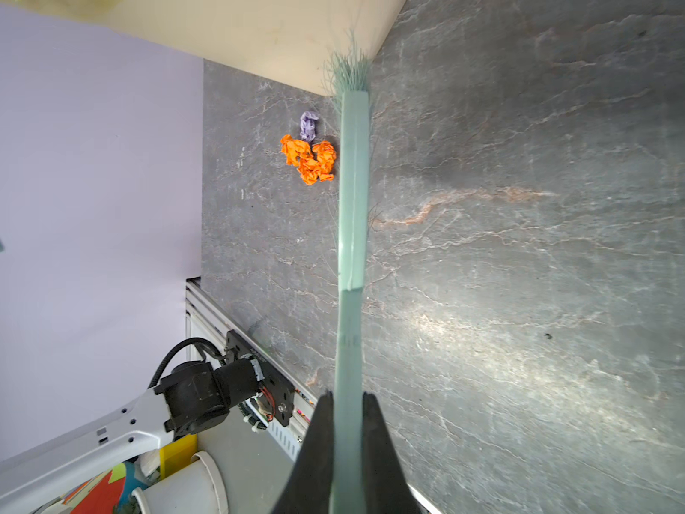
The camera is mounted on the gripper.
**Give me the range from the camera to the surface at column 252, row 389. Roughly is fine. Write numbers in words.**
forty-eight centimetres

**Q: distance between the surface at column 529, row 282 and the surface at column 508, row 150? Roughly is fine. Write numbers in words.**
ten centimetres

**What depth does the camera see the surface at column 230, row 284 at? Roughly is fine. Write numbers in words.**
fifty-six centimetres

